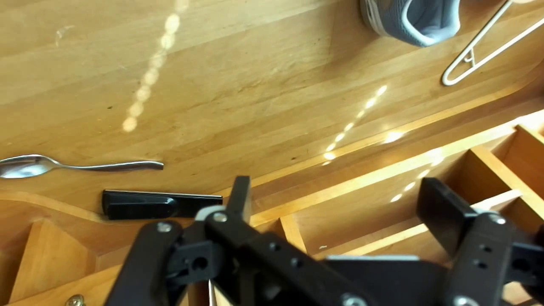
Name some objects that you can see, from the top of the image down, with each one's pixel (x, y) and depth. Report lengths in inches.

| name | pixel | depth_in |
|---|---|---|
| blue gray shoe | [419, 23] | 14.9 |
| white plastic hanger | [467, 55] | 20.5 |
| metal spoon | [24, 166] | 16.4 |
| wooden drawer | [52, 252] | 18.7 |

